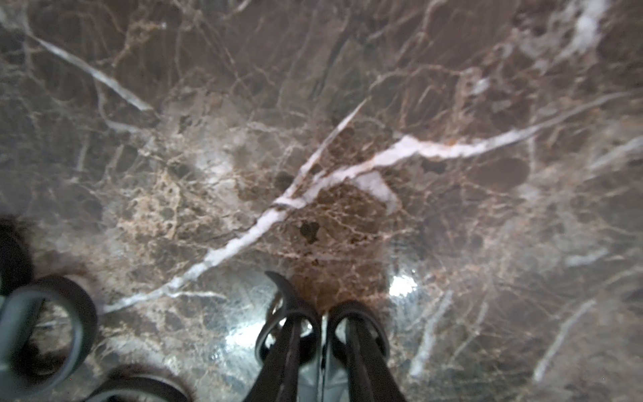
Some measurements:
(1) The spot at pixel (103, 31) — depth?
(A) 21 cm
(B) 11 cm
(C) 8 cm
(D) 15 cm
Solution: C
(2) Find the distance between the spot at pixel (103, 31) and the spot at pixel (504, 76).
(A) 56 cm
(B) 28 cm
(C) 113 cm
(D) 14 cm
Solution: D
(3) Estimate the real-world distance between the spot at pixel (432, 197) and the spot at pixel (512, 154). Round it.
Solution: 3 cm
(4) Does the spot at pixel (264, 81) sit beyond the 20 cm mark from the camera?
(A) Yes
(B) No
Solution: B
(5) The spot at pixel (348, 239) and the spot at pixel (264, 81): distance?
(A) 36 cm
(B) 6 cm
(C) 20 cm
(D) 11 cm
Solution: B
